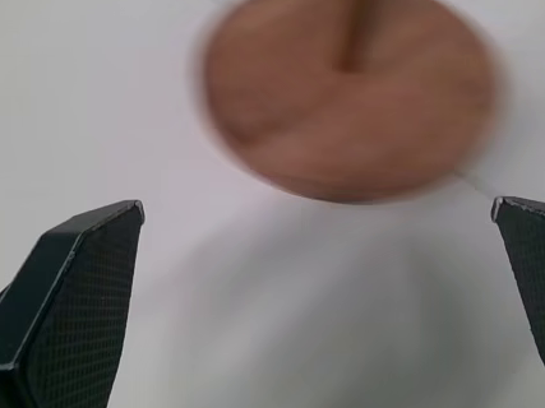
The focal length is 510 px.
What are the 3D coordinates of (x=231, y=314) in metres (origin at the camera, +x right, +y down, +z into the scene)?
(-0.016, 0.042, 0.193)

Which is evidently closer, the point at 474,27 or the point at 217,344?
the point at 217,344

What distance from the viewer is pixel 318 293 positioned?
20.2 centimetres

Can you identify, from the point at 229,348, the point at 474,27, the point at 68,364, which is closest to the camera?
the point at 68,364

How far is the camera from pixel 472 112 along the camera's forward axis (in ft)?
0.745

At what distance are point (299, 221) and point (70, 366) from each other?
16.0cm

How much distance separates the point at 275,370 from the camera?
0.596 ft

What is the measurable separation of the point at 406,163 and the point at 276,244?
2.52 inches

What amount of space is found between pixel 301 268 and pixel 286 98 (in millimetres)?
78

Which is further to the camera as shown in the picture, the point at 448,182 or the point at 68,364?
the point at 448,182

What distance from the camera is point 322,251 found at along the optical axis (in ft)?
0.702

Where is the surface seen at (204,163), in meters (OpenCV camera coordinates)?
(-0.032, -0.019, 0.240)

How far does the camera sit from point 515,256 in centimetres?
10.1

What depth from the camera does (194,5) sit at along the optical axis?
0.292m

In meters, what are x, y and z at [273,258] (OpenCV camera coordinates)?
(0.000, 0.023, 0.212)

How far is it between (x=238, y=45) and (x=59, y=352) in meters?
0.209

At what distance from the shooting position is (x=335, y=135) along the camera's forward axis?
0.720 feet

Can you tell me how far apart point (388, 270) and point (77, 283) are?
158mm

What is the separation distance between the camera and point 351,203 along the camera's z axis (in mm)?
224

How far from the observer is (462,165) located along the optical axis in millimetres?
235

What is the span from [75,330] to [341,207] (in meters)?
0.167

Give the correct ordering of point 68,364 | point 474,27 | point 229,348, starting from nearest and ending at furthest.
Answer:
point 68,364 < point 229,348 < point 474,27

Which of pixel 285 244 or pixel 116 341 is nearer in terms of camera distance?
pixel 116 341
